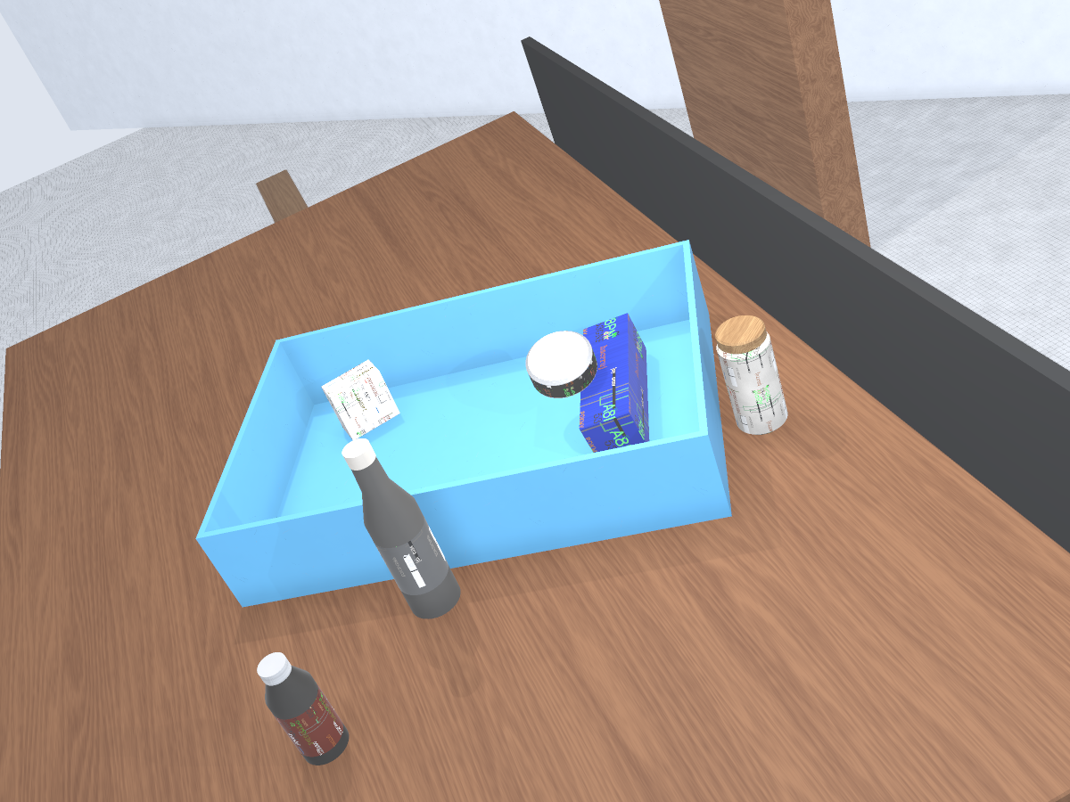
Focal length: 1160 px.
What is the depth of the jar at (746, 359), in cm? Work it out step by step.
Physical size ≈ 14.3 cm
Edges: (736, 316), (765, 433)
Size in the image = √((765 - 736)² + (433 - 316)²) = 121 px
Distance from the camera = focal length × physical size / size in the image = 1160 × 14.3 / 121 = 137.1 cm
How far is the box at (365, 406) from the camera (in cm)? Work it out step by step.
Physical size ≈ 8.7 cm
Edges: (345, 372), (376, 426)
Size in the image = √((376 - 345)² + (426 - 372)²) = 62 px
Distance from the camera = focal length × physical size / size in the image = 1160 × 8.7 / 62 = 162.8 cm
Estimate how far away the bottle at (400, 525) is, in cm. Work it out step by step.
Physical size ≈ 5.8 cm
Edges: (373, 540), (422, 515)
Size in the image = √((422 - 373)² + (540 - 515)²) = 55 px
Distance from the camera = focal length × physical size / size in the image = 1160 × 5.8 / 55 = 122.3 cm
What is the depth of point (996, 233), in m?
2.73
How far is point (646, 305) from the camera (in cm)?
156.8
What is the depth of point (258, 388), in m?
1.56
